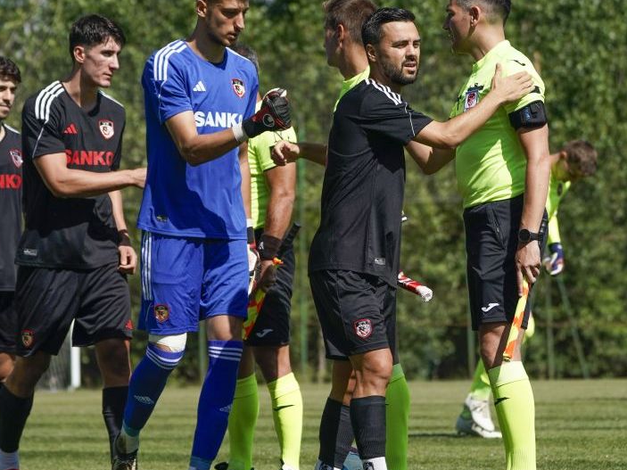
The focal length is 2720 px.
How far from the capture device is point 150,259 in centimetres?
1295

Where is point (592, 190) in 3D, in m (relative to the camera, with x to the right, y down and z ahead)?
(4.62, -0.74, 45.13)

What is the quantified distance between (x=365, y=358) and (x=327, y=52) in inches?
111

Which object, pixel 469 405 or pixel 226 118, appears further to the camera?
pixel 469 405

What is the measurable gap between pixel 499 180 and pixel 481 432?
8828 mm

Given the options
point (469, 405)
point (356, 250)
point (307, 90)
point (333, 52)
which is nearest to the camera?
point (356, 250)

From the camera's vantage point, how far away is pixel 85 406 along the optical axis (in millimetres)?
34650

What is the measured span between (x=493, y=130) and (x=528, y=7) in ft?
156

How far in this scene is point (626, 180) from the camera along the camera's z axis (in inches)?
1772

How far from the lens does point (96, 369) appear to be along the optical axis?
4798cm

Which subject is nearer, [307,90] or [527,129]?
[527,129]

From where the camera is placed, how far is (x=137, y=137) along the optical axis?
158 feet

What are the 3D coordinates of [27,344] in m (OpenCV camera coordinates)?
(-1.53, 0.59, 14.51)

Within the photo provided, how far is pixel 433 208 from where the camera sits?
4591 cm

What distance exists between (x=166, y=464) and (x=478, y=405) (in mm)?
3765

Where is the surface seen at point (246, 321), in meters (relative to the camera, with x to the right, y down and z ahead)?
(-0.36, 0.47, 14.82)

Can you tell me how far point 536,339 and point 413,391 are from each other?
24.5ft

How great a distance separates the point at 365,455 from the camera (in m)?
12.0

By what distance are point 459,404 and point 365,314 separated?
1858 cm

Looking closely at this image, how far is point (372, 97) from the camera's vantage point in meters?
12.2

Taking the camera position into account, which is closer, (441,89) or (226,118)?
(226,118)

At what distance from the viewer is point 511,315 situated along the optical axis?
12.5 meters

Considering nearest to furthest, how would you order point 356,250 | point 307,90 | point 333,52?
point 356,250, point 333,52, point 307,90
